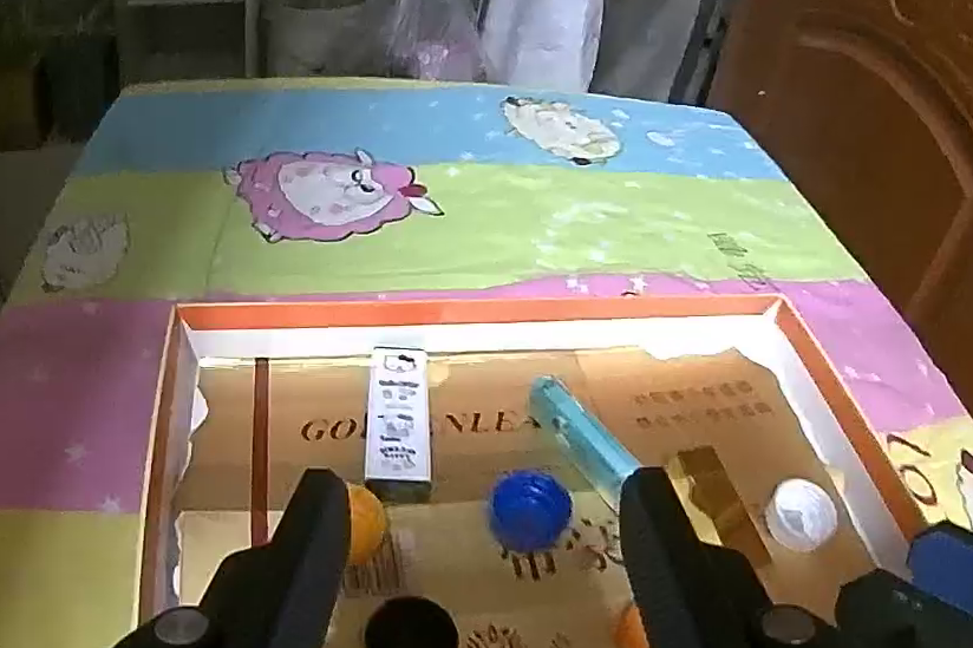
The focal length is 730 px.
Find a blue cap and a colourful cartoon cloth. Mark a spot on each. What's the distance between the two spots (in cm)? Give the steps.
Blue cap: pixel (528, 509), depth: about 25.3 cm
Colourful cartoon cloth: pixel (213, 190), depth: about 42.2 cm
Gap across the image: about 23.3 cm
Depth gap = 42.2 - 25.3 = 16.9 cm
Total distance = sqrt(gap across the image^2 + depth gap^2) = sqrt(23.3^2 + 16.9^2) = 28.8 cm
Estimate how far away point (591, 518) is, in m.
0.271
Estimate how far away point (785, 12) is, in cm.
95.8
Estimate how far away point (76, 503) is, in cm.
24.1
